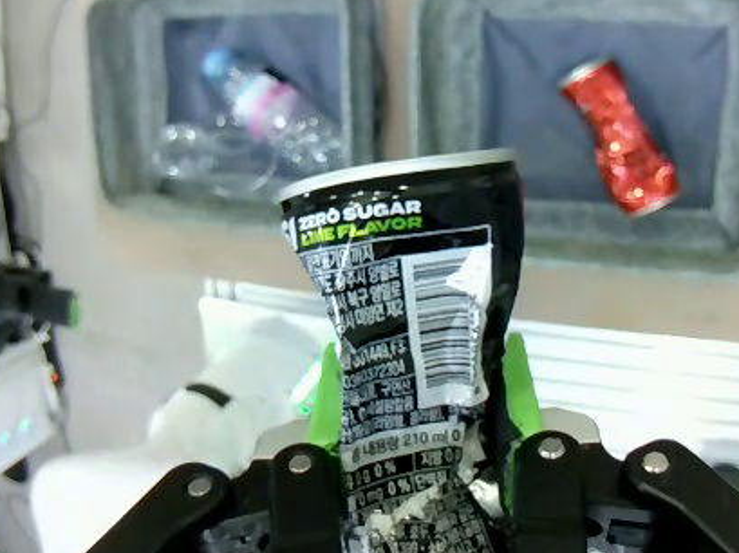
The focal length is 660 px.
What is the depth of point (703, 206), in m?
0.527
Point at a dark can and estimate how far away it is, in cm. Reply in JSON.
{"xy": [409, 246], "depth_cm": 10.7}
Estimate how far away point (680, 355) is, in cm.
71.6
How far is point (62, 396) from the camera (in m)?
2.321
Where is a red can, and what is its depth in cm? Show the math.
Location: (638, 174)
Endpoints: (580, 68), (658, 209)
Size in the image = √((658 − 580)² + (209 − 68)²) = 161 px
Real size ≈ 12.6 cm
Distance from the camera = focal length × real size ÷ size in the image = 660 × 12.6 ÷ 161 = 51.7 cm
